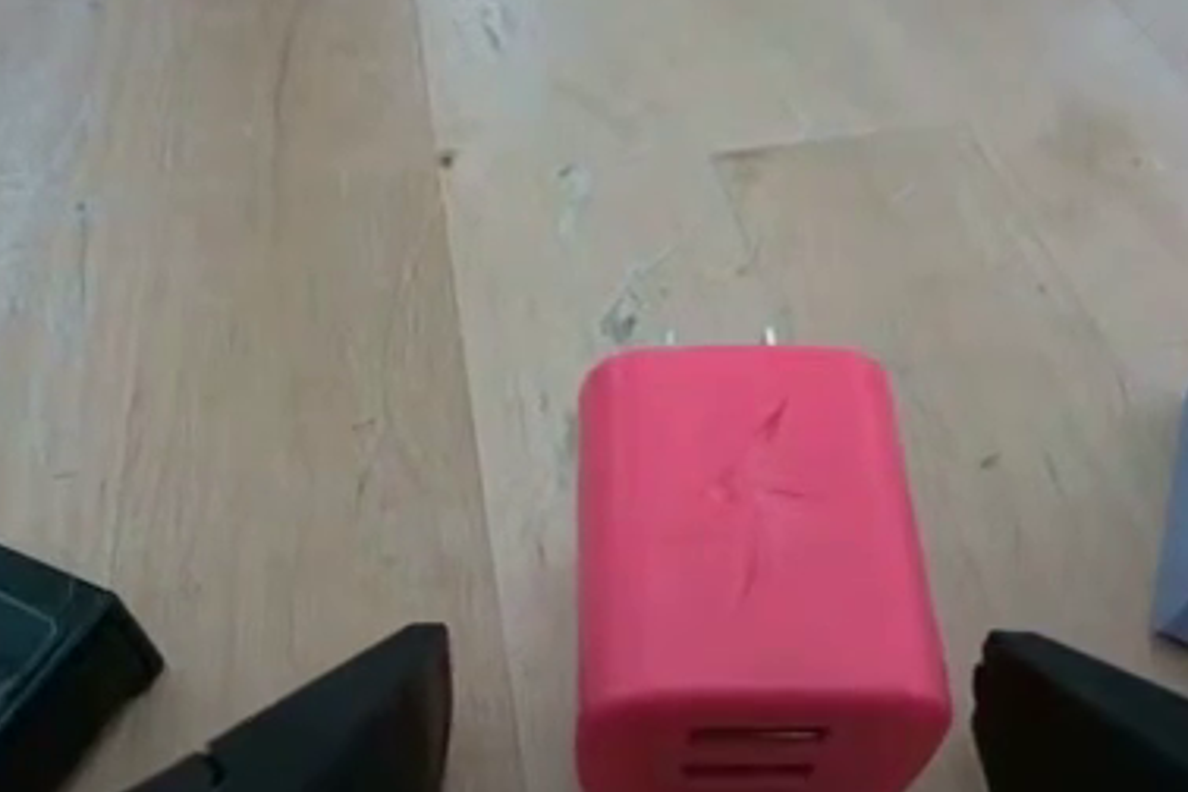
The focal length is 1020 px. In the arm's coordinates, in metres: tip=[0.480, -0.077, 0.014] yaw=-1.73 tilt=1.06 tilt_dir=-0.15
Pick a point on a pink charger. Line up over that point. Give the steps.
Pink charger: at (752, 583)
Where the gripper would land: (707, 663)
Offset right in the picture ~ 0.001 m
Offset up in the picture ~ -0.007 m (measured parallel to the ground, though from here the point appears above the landing spot)
Picture right, in the arm's axes = (cos(yaw), sin(yaw)) = (cos(-1.73), sin(-1.73)) = (-0.159, -0.987)
Picture up, in the arm's axes = (-sin(yaw), cos(yaw)) = (0.987, -0.159)
Move = offset right * picture right + offset up * picture up = 0.001 * (-0.159, -0.987) + (-0.007) * (0.987, -0.159) = (-0.007, 0.000) m
New position = tip + move = (0.480, -0.077) + (-0.007, 0.000) = (0.473, -0.077) m
Length of the move = sqrt((-0.007)**2 + 0.000**2) = 0.007 m
Lined up to begin with (within 0.02 m)? 0.007 < 0.02, so yes
